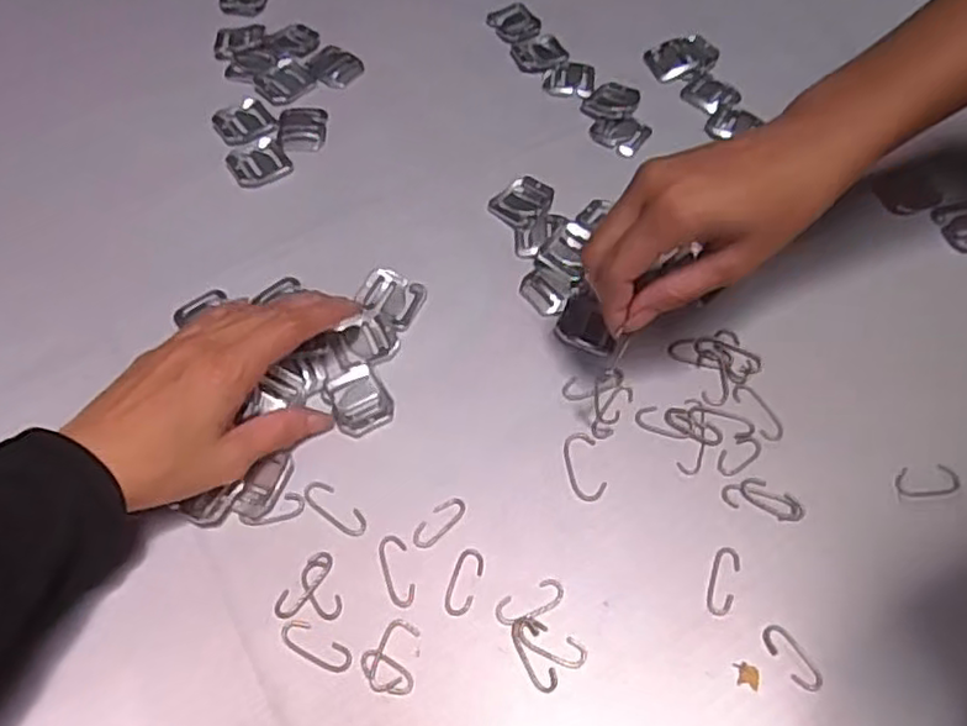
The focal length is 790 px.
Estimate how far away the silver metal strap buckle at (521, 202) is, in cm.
48.0
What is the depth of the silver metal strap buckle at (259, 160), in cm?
49.0
